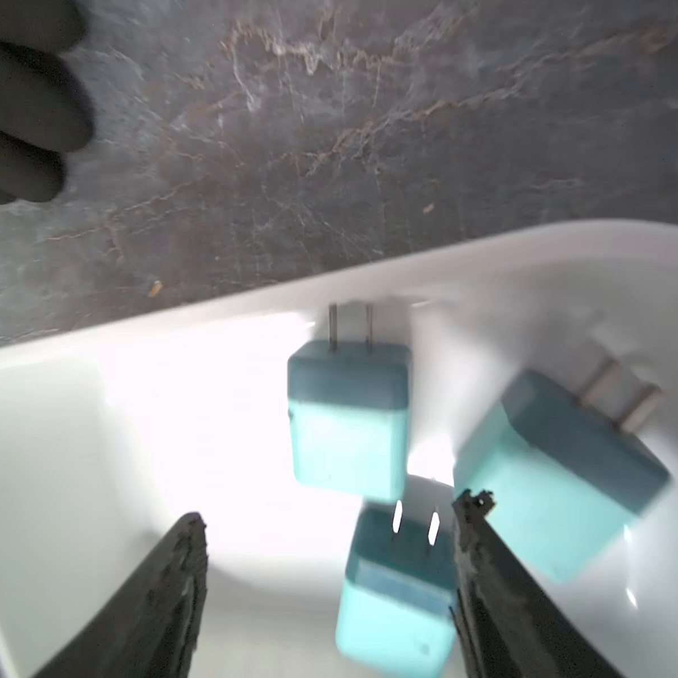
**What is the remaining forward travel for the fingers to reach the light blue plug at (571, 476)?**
1.8 centimeters

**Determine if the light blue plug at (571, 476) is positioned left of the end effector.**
No

